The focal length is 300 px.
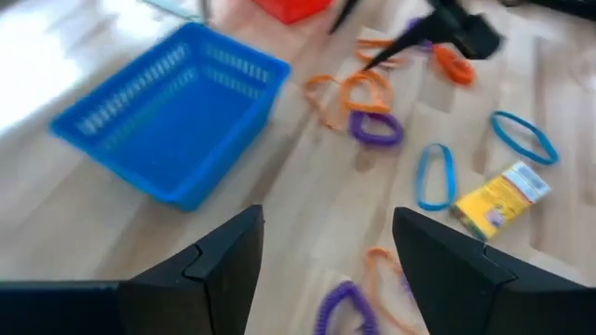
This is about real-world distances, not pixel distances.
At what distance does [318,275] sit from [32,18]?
42.8 centimetres

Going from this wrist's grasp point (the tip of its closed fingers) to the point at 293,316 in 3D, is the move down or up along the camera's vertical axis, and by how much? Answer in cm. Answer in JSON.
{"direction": "down", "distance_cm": 8.4}

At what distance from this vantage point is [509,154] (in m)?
0.30

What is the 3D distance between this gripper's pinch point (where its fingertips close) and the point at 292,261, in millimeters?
132

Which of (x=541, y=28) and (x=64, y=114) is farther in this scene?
(x=541, y=28)

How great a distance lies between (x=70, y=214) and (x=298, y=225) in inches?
7.06

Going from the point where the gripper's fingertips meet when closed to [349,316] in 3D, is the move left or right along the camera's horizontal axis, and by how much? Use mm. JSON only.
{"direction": "right", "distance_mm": 25}

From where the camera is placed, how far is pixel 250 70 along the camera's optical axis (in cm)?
27.9

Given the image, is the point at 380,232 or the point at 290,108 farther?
the point at 290,108

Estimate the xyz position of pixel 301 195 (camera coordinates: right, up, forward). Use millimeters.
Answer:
(1, -22, 260)

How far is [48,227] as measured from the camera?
0.23 meters

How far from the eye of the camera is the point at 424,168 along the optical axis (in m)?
0.28

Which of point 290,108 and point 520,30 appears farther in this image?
point 520,30

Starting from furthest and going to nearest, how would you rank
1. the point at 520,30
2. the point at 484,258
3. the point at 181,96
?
the point at 520,30 > the point at 181,96 > the point at 484,258

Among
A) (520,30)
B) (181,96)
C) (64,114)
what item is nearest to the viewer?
(64,114)

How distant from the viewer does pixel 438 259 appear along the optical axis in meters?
0.08

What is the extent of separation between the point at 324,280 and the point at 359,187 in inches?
3.44

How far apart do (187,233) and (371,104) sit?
0.22 metres

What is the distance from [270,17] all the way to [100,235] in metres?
0.32

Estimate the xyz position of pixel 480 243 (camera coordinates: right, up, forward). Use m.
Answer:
(0.046, -0.019, 0.076)

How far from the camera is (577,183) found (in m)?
0.29

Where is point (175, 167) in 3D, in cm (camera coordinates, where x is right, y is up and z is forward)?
(-10.8, 0.2, 26.1)

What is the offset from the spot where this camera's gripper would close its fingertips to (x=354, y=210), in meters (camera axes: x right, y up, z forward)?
(0.036, -0.016, 0.148)

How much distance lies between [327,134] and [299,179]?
58mm

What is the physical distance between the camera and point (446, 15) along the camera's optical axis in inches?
10.04

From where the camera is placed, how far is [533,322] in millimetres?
50

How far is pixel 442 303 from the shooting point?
0.07 metres
